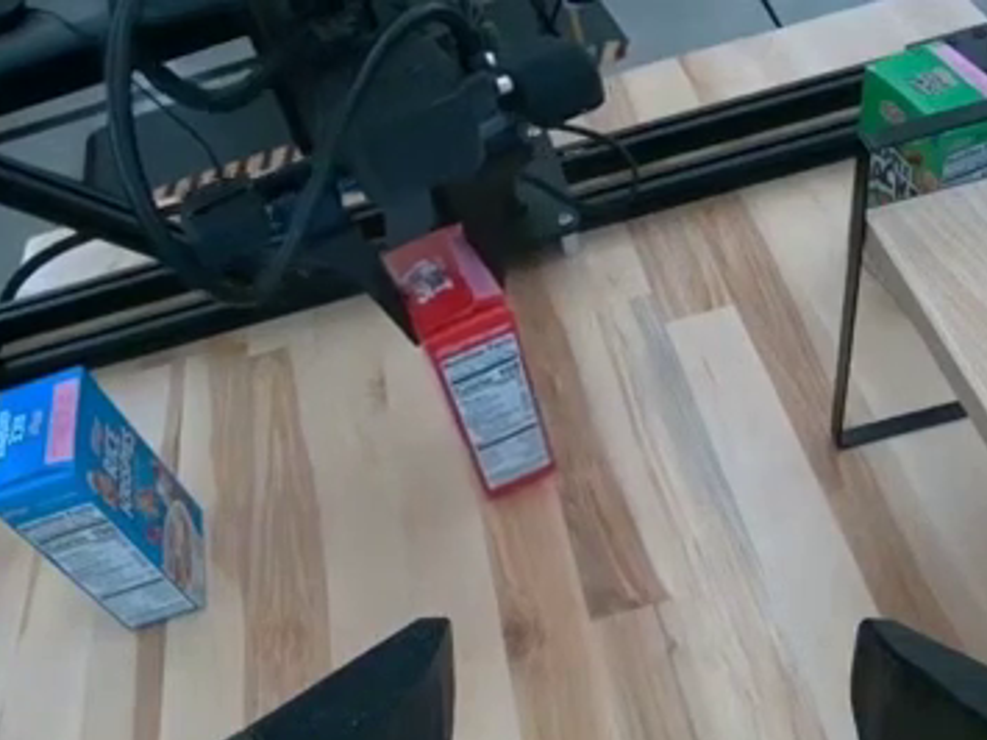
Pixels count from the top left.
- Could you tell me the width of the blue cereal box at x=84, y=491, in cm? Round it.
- around 7 cm
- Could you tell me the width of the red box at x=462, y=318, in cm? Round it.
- around 4 cm
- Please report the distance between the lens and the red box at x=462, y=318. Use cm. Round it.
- around 41 cm
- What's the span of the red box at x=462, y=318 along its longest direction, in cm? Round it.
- around 13 cm
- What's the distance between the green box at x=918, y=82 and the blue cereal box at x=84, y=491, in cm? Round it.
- around 44 cm
